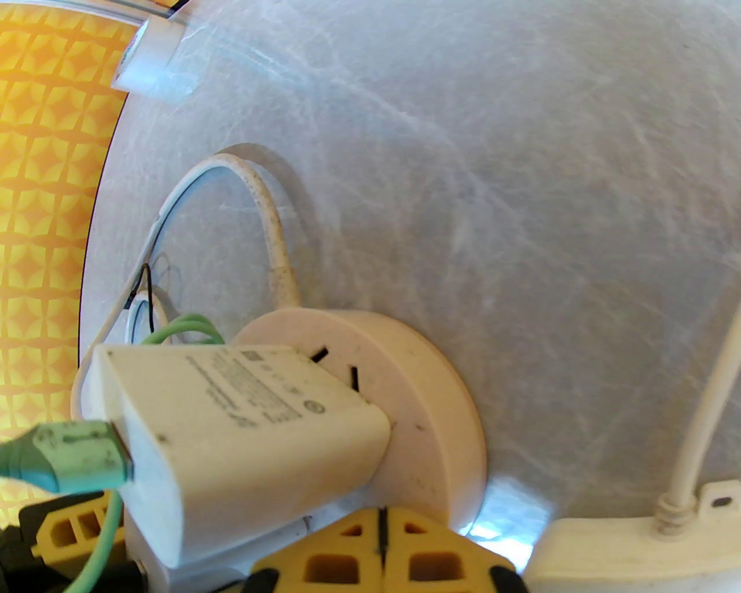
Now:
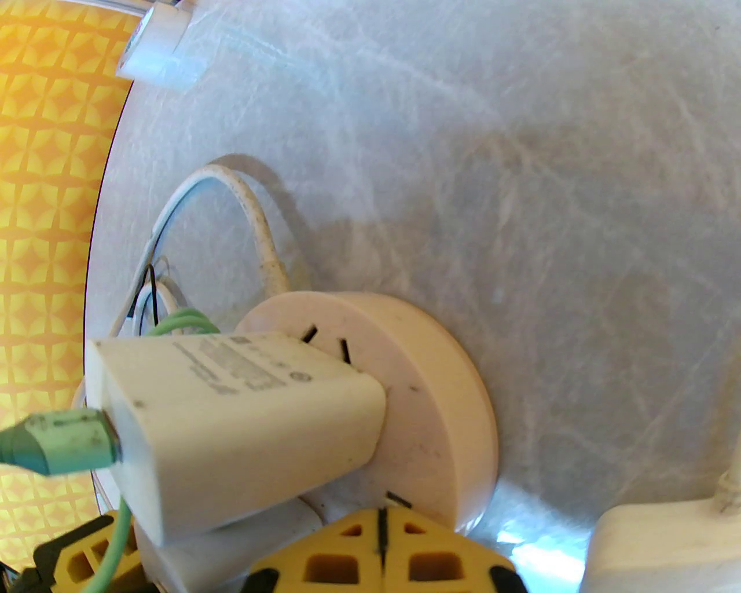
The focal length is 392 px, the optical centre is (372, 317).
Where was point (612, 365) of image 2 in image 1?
[554, 387]
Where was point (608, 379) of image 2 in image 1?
[550, 399]
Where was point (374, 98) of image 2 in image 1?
[345, 127]
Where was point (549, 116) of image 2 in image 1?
[504, 146]
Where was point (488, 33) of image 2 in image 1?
[452, 62]
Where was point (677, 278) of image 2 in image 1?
[622, 304]
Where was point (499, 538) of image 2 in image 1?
hidden
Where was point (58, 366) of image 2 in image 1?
[53, 369]
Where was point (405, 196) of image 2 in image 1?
[368, 223]
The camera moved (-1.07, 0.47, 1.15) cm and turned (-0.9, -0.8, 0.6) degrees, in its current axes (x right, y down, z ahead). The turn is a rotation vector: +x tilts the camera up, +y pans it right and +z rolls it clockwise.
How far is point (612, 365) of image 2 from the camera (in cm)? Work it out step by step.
Same point in image 1: (554, 387)
Lens distortion: too large to triangulate
Estimated depth ~ 8.7 cm
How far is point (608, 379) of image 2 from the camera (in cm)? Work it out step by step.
Same point in image 1: (550, 399)
Lens distortion: too large to triangulate
Estimated depth ~ 8.8 cm
